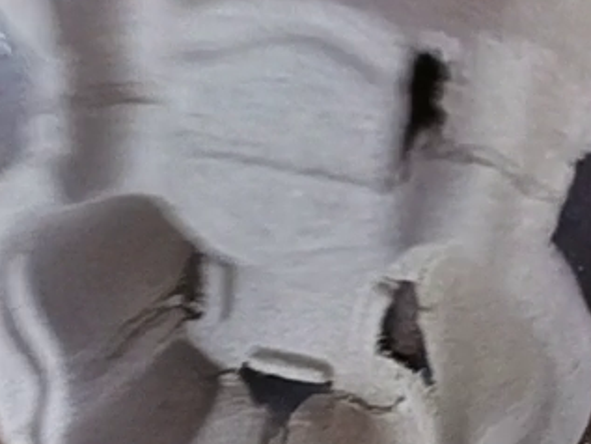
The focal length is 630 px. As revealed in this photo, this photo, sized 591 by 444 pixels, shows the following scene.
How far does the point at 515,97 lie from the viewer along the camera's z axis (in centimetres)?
7.0

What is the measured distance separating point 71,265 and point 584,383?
8.6 cm

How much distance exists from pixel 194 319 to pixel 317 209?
0.263ft

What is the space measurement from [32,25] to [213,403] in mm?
103

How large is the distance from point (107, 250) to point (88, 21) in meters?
0.048

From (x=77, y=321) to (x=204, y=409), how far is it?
0.049 meters

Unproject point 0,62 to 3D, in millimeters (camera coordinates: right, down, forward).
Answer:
(-65, -33, 125)

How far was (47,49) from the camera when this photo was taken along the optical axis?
76 millimetres

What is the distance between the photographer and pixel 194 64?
7.5 centimetres

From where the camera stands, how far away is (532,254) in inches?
2.97

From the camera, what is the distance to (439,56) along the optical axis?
70 mm

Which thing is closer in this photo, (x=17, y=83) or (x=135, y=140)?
(x=135, y=140)

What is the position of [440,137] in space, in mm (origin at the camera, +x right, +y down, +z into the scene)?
(17, -10, 74)

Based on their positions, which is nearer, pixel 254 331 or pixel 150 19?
pixel 150 19

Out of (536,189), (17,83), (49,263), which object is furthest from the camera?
(17,83)

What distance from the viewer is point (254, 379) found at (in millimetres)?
152

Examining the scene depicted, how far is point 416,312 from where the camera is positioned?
134mm

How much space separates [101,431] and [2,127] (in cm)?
7.0

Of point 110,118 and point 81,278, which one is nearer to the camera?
point 110,118

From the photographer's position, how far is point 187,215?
0.085 meters

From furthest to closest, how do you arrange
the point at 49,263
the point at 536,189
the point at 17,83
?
the point at 17,83 > the point at 49,263 > the point at 536,189

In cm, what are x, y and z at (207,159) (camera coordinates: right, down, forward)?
(-1.1, -0.8, 7.9)

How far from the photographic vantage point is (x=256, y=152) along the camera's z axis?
3.01 inches
